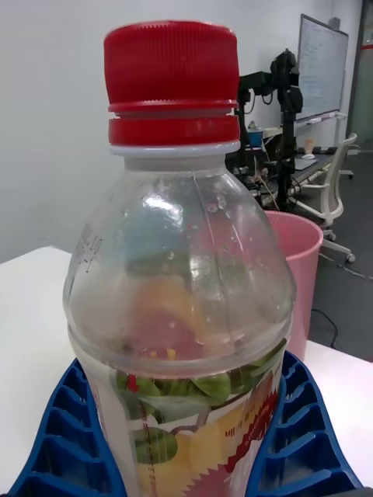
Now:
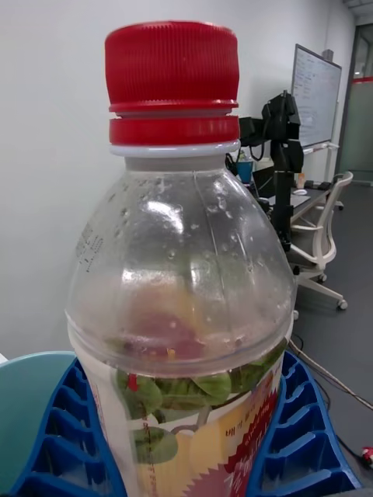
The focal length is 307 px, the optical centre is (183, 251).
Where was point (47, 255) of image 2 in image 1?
[88, 215]
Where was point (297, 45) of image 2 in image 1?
[302, 15]
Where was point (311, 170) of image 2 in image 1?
[319, 138]
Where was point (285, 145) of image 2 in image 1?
[288, 91]
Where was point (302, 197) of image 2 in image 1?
[310, 161]
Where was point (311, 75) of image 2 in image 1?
[317, 45]
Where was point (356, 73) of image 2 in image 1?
[365, 40]
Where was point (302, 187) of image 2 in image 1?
[310, 152]
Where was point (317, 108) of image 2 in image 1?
[324, 77]
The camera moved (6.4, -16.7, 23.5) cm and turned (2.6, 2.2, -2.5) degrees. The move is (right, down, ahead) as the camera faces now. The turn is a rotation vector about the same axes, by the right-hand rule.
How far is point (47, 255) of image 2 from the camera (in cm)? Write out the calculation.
In image 1: (88, 215)
Lens distortion: small
Corrected for the turn = (88, 215) rotated by (-2.6, -2.2, 2.5) degrees = (77, 224)
Disparity in y = 224 - 255 = -31 px
Pixels from centre = 224 - 251 = -27 px
Depth = (focal length · move down - pixels from centre · move ahead) / disparity = (307 · (-16.7) - (-27) · 23.5) / (-31) = (-5126.9 - (-634.5)) / (-31) = -4492.4 / (-31) = 144.9 cm
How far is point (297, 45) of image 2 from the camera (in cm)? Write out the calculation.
In image 1: (302, 15)
Lens distortion: too large to triangulate
Estimated depth ≈ 263.1 cm
